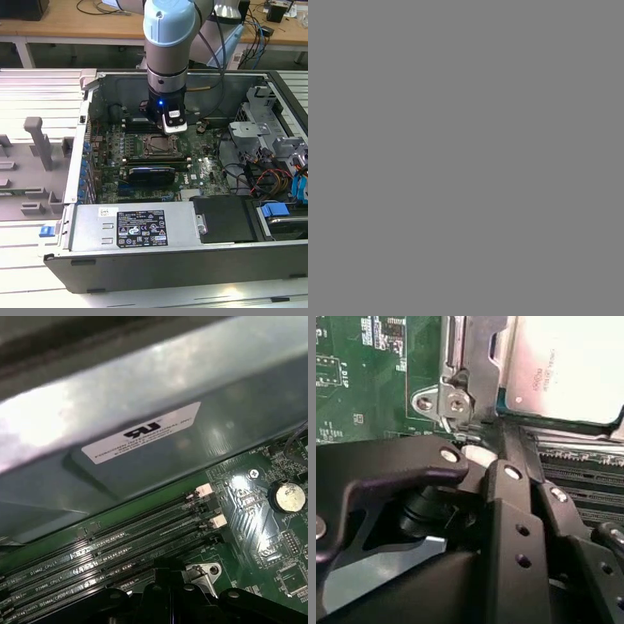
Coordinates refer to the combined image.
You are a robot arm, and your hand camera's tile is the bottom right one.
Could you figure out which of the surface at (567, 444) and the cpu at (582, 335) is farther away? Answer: The surface at (567, 444).
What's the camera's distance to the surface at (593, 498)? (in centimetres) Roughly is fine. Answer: 17 centimetres.
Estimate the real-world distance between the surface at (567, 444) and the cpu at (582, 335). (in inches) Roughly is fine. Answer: 2 inches.
